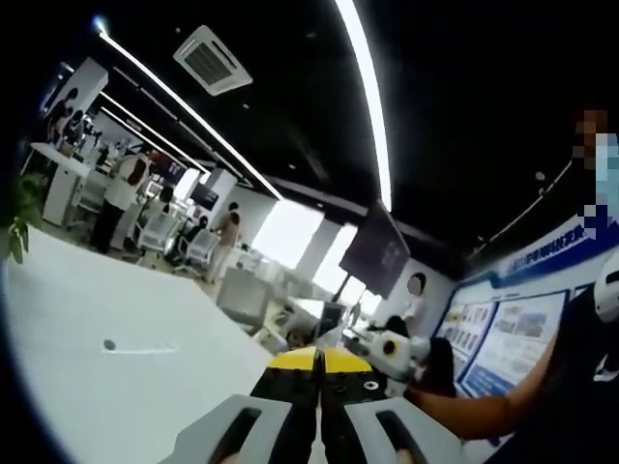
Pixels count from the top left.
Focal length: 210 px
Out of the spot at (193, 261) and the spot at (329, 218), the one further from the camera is the spot at (329, 218).
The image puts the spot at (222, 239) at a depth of 3.4 metres.
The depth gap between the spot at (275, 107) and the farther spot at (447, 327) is 0.6 metres.
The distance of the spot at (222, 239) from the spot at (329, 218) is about 3.0 metres.
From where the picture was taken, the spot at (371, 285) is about 1.0 metres away.
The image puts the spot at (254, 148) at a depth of 4.1 metres.
